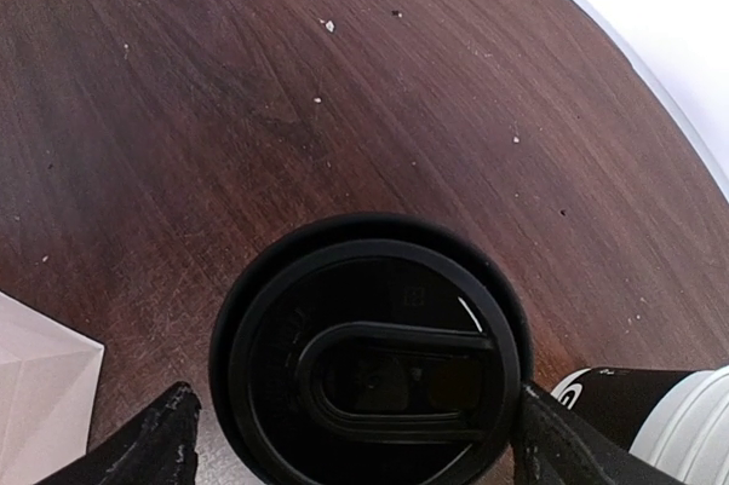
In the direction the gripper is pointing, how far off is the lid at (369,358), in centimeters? Roughly 1.2 cm ahead of the tips.
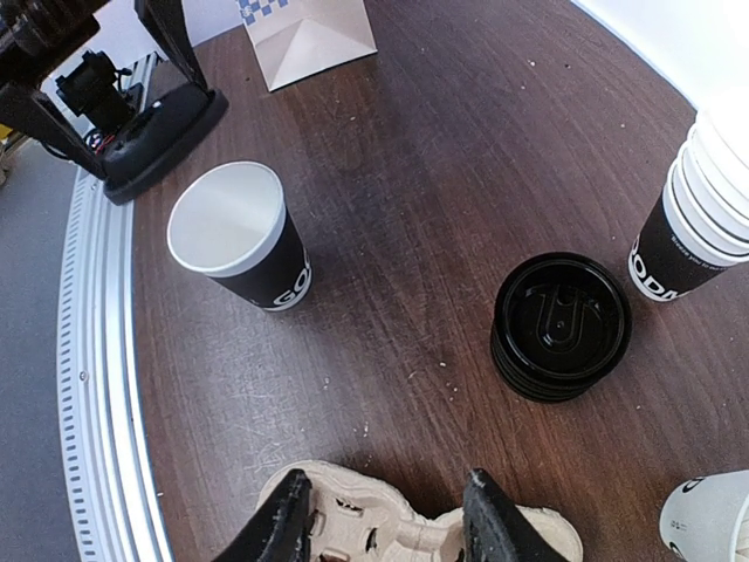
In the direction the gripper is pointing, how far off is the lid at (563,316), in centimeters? Roughly 14.7 cm ahead of the tips.
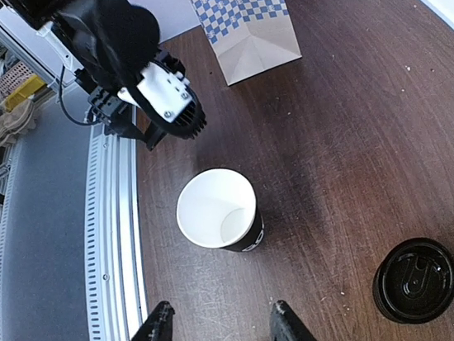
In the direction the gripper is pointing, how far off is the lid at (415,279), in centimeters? Roughly 9.7 cm ahead of the tips.
